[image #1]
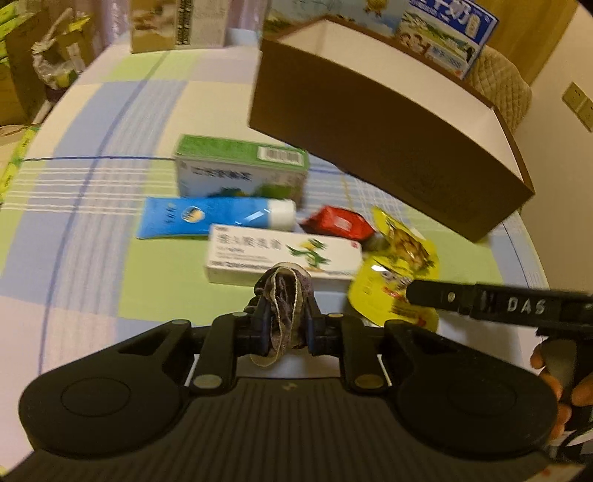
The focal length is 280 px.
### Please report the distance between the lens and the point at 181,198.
Around 9.6 in.

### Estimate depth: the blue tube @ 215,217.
Around 9.4 in.

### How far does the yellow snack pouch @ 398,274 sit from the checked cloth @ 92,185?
Around 12.1 in.

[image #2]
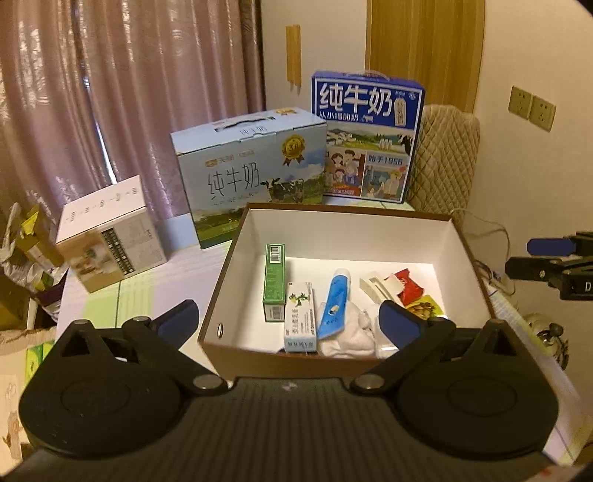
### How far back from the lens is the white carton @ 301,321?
Around 13.7 in.

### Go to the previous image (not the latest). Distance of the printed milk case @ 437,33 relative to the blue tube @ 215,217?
Around 24.9 in.

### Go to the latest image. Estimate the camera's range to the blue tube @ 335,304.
Around 15.2 in.

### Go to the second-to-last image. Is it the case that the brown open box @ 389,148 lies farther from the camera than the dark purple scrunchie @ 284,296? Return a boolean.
True

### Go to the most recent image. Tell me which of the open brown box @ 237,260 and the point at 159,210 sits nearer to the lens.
The open brown box @ 237,260.

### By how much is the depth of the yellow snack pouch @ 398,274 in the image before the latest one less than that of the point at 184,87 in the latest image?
33.6 in.

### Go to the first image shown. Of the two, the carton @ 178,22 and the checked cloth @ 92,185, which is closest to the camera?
The checked cloth.

